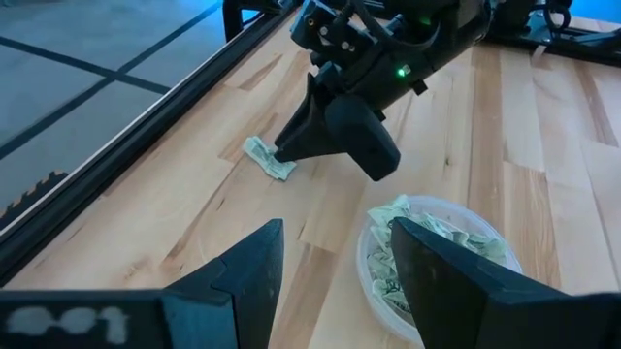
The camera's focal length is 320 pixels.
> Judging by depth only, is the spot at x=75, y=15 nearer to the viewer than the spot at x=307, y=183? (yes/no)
no
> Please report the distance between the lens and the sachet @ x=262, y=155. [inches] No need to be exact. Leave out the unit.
13
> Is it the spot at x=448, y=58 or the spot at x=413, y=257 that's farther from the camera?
spot at x=448, y=58
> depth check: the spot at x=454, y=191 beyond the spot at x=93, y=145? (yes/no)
no
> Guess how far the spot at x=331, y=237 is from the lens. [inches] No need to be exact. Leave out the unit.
11
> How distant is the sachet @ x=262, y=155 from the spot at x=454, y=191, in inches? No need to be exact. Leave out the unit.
8
